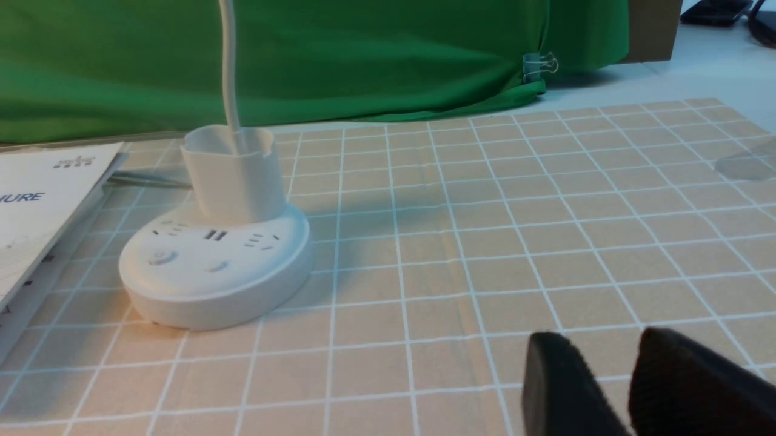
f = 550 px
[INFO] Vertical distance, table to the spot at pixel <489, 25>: 9.2 cm.
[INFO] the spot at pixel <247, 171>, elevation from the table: 7.4 cm.
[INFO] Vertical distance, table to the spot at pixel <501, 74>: 4.0 cm.
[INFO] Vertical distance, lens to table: 25.2 cm.
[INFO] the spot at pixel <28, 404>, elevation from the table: 0.0 cm.
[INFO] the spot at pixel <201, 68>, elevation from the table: 6.7 cm.
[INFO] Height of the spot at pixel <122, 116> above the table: 2.3 cm.
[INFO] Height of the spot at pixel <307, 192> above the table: 0.0 cm.
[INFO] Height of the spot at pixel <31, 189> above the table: 4.0 cm.
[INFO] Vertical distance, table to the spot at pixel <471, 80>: 3.5 cm.
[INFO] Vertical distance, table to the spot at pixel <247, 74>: 6.0 cm.
